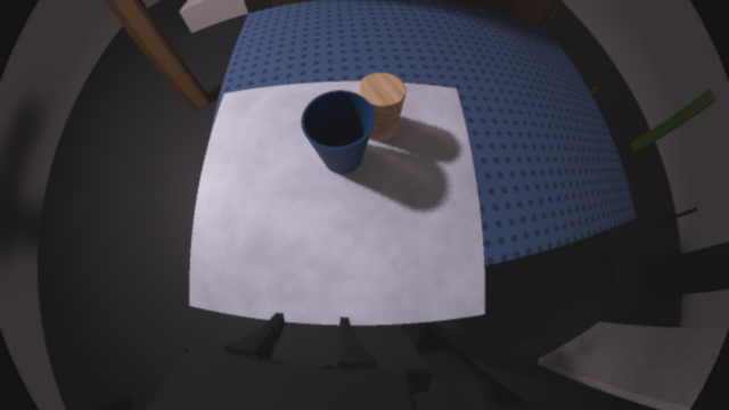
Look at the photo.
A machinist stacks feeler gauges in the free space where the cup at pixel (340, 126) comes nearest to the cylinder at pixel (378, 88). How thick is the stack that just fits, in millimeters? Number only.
7
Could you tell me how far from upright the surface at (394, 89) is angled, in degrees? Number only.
90
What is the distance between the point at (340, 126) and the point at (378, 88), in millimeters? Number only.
75
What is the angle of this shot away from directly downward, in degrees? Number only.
15
